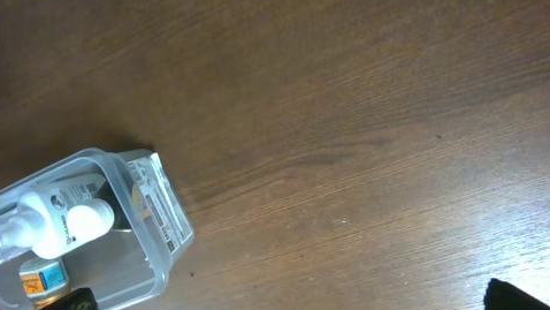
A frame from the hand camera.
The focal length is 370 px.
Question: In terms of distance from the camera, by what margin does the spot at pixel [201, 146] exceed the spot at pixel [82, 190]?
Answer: roughly 6.5 centimetres

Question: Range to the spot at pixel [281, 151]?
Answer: roughly 37.0 centimetres

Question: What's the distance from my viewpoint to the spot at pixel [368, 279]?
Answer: roughly 37.5 centimetres

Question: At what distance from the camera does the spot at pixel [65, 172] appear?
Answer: roughly 30.7 centimetres

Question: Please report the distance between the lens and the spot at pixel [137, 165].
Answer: roughly 33.9 centimetres

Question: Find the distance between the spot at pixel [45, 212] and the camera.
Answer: roughly 30.5 centimetres

